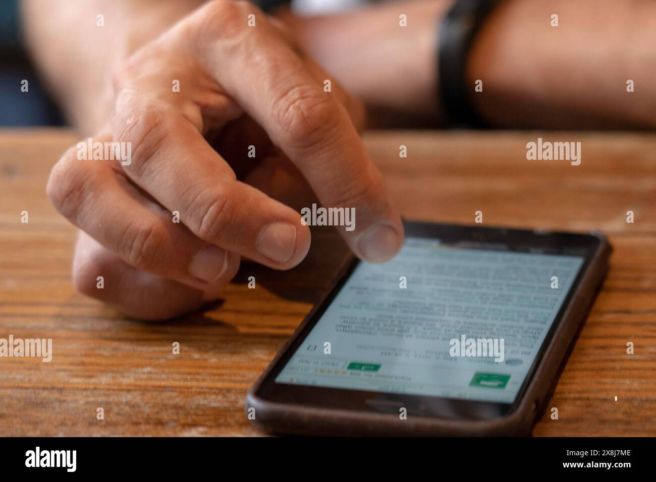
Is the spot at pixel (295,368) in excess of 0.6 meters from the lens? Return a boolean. false
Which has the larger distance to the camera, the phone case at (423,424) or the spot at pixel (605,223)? Probably the spot at pixel (605,223).
